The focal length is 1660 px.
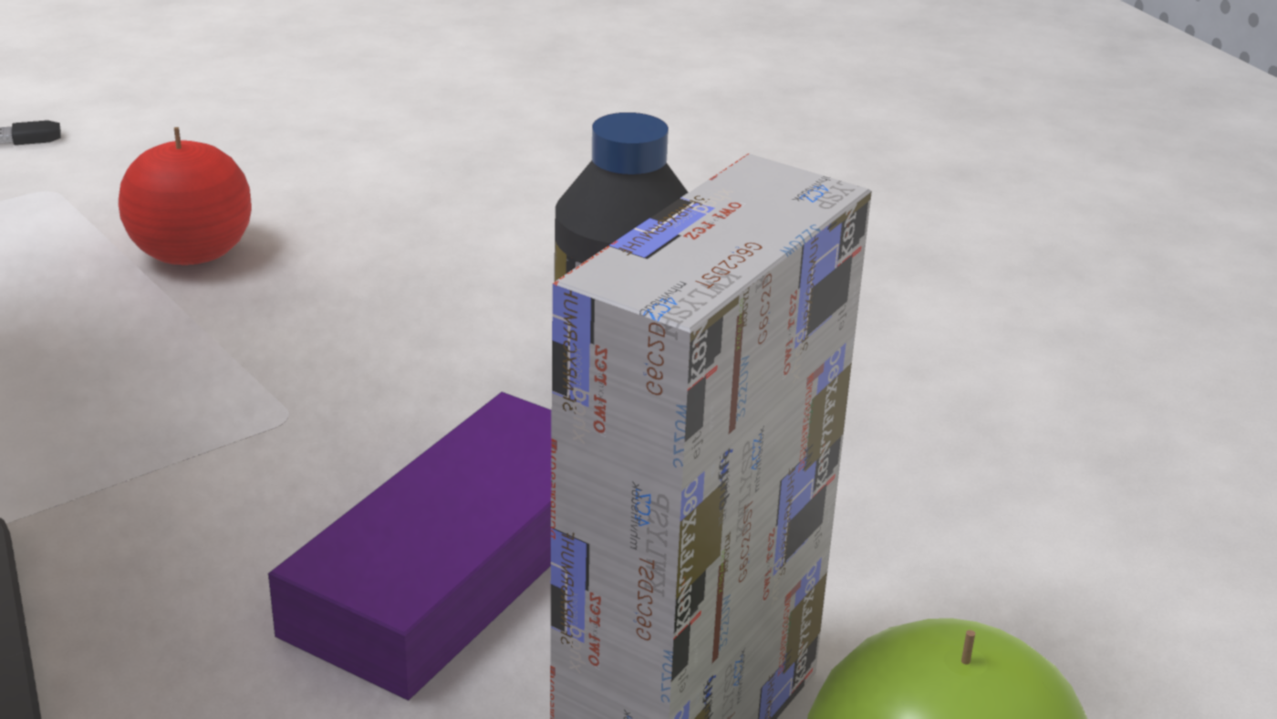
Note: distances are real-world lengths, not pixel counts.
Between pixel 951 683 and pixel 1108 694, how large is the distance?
133 millimetres

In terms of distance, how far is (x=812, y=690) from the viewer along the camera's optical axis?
554mm

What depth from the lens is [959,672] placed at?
451mm

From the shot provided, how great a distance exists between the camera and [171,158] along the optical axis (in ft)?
2.49

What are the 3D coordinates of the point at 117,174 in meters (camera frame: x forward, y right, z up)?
(0.869, -0.272, 0.096)

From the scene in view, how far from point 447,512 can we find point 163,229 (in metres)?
0.25

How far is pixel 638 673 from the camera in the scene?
46.1 centimetres

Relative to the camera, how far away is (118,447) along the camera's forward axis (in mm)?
659

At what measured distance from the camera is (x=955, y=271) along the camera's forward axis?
80.7 cm

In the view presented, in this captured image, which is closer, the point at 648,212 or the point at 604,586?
the point at 604,586

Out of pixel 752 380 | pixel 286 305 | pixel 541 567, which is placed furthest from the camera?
pixel 286 305

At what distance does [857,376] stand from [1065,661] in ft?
0.62

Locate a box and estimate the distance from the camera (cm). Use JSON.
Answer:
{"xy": [426, 553], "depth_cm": 56.2}

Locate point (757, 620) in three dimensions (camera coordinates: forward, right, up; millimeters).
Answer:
(496, 36, -78)

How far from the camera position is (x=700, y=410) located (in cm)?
41.5

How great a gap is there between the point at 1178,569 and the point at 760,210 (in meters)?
0.26

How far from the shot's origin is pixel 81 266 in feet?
2.57

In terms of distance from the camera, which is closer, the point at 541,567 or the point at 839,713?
the point at 839,713
